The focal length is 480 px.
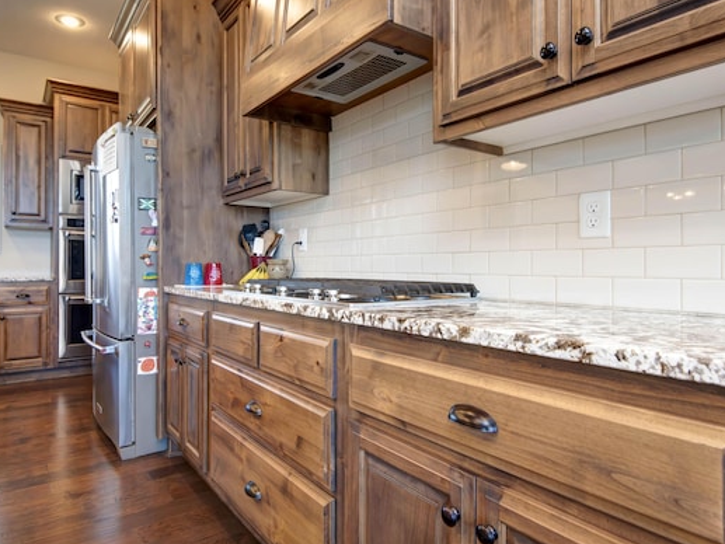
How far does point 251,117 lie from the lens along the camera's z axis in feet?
7.17

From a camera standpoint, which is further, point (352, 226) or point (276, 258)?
point (276, 258)

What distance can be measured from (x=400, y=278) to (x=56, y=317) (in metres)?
3.69

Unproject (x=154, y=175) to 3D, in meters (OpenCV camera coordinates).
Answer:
(-1.14, -0.53, 2.56)

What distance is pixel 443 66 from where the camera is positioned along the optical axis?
4.13 ft

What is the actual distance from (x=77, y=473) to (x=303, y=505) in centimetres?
163

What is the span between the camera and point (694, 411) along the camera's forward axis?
0.59 m

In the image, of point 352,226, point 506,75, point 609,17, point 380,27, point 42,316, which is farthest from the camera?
point 42,316

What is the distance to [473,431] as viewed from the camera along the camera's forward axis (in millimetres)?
852

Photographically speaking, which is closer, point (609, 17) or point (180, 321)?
point (609, 17)

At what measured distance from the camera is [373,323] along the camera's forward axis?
106 cm

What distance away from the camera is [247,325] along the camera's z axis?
1.63 metres

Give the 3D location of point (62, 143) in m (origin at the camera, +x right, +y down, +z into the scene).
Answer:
(-2.69, -1.15, 4.12)

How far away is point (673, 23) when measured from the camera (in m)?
0.85

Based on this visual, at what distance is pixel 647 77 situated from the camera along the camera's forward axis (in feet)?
3.00

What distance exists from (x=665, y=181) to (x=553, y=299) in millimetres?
416

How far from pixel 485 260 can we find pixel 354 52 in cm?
81

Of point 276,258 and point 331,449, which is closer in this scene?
point 331,449

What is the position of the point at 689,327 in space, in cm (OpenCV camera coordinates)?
(59, 10, 90)

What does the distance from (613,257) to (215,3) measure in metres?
2.43

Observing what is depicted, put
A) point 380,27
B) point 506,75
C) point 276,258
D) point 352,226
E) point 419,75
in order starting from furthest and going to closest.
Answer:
point 276,258
point 352,226
point 419,75
point 380,27
point 506,75

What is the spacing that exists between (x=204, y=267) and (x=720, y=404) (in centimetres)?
244

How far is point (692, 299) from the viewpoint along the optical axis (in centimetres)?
114
